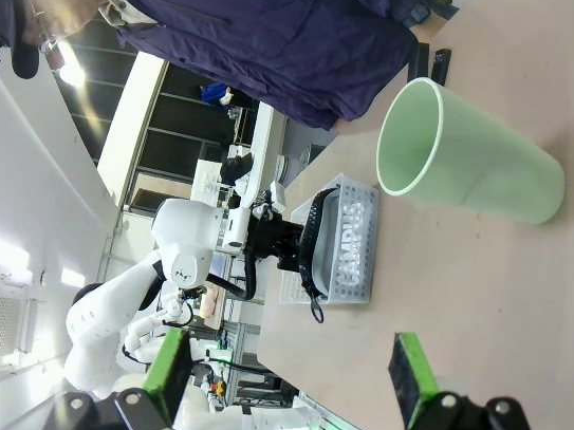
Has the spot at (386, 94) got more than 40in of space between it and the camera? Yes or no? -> no
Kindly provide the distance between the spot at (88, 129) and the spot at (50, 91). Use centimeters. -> It's about 213cm.
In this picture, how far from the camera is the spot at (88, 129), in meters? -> Its depth is about 4.91m.
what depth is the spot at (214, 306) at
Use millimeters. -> Somewhere near 2507mm.
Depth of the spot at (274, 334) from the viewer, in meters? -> That's 1.08m.
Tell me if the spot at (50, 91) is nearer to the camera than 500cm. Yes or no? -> yes
